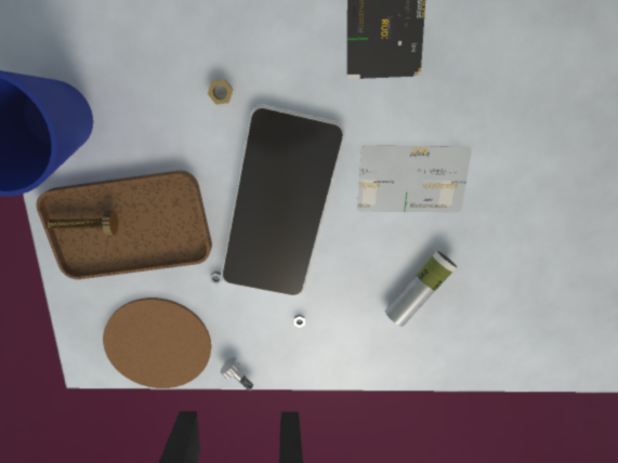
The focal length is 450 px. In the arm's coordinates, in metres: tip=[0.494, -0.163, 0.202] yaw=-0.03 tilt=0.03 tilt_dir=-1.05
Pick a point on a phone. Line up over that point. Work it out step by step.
Phone: at (280, 199)
Going straight down, the gripper lands at: (268, 202)
Offset right in the image ≈ 0.010 m
Offset up in the image ≈ 0.002 m
Image right, in the arm's axes = (cos(yaw), sin(yaw)) = (cos(-0.03), sin(-0.03)) = (1.000, -0.030)
Image up, in the arm's axes = (-sin(yaw), cos(yaw)) = (0.030, 1.000)
Move = offset right × image right + offset up × image up = 0.010 × (1.000, -0.030) + 0.002 × (0.030, 1.000) = (0.010, 0.002) m
Target = tip + move = (0.494, -0.163) + (0.010, 0.002) = (0.504, -0.161) m
Distance to move = √(0.010² + 0.002²) = 0.010 m
Already lined up (within 0.02 m)? 0.010 < 0.02, so yes
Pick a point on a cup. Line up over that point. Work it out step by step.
Cup: at (11, 128)
Going straight down, the gripper lands at: (268, 202)
Offset right in the image ≈ -0.181 m
Offset up in the image ≈ 0.061 m
Image right, in the arm's axes = (cos(yaw), sin(yaw)) = (cos(-0.03), sin(-0.03)) = (1.000, -0.030)
Image up, in the arm's axes = (-sin(yaw), cos(yaw)) = (0.030, 1.000)
Move = offset right × image right + offset up × image up = -0.181 × (1.000, -0.030) + 0.061 × (0.030, 1.000) = (-0.179, 0.066) m
Target = tip + move = (0.494, -0.163) + (-0.179, 0.066) = (0.315, -0.097) m
Distance to move = √((-0.179)² + 0.066²) = 0.191 m
Already lined up (within 0.02 m)? 0.191 ≥ 0.02, so no
